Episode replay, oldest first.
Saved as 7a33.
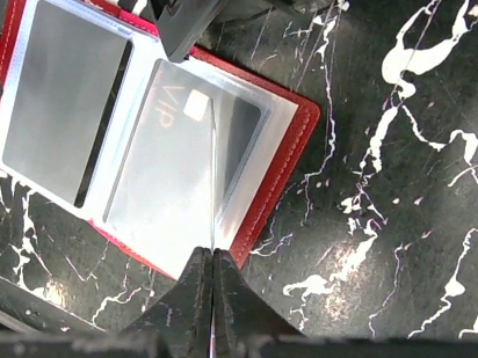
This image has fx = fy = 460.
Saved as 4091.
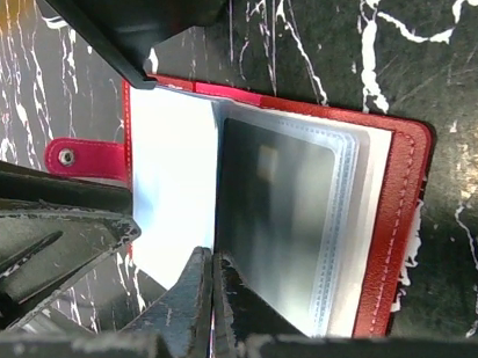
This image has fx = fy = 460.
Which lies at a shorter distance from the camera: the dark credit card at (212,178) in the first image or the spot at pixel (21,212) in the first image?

Looking at the dark credit card at (212,178) in the first image and the spot at pixel (21,212) in the first image, what sits nearer the lens is the dark credit card at (212,178) in the first image.

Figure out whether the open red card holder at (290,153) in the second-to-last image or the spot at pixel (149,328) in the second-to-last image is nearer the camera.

Between the spot at pixel (149,328) in the second-to-last image and the open red card holder at (290,153) in the second-to-last image, the one closer to the camera is the spot at pixel (149,328) in the second-to-last image.

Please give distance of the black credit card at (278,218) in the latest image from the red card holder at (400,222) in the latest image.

Between the black credit card at (278,218) in the latest image and the red card holder at (400,222) in the latest image, the distance is 0.045 m.

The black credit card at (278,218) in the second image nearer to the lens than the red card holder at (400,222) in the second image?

no

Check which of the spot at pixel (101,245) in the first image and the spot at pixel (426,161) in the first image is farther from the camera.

For the spot at pixel (101,245) in the first image versus the spot at pixel (426,161) in the first image, the deeper object is the spot at pixel (101,245) in the first image.

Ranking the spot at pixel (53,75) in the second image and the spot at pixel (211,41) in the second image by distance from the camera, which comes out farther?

In terms of distance to the camera, between the spot at pixel (53,75) in the second image and the spot at pixel (211,41) in the second image the larger belongs to the spot at pixel (53,75) in the second image.

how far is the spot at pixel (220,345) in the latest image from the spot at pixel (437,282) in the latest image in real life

The Euclidean distance from the spot at pixel (437,282) in the latest image to the spot at pixel (220,345) in the latest image measures 0.077 m.

